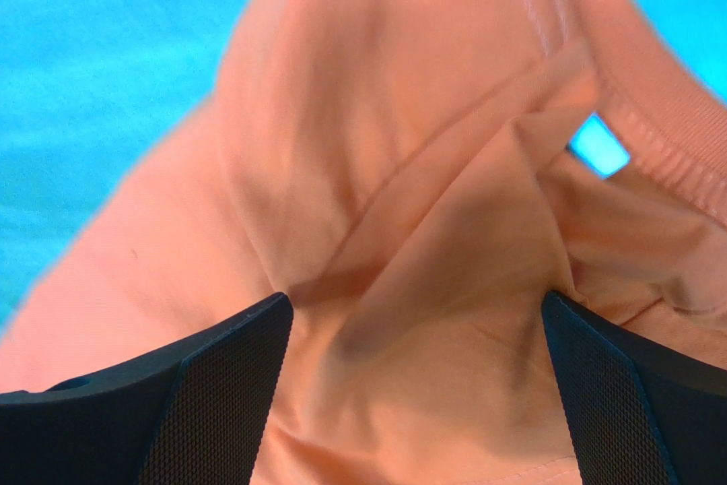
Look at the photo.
<question>How much left-right adjustment before the fingers are lined up with the orange cloth seen at (367, 186)?</question>
<answer>1.6 cm to the left</answer>
<question>Guess how far the orange cloth seen at (367, 186) is from the lens.</question>
<answer>14.9 cm</answer>
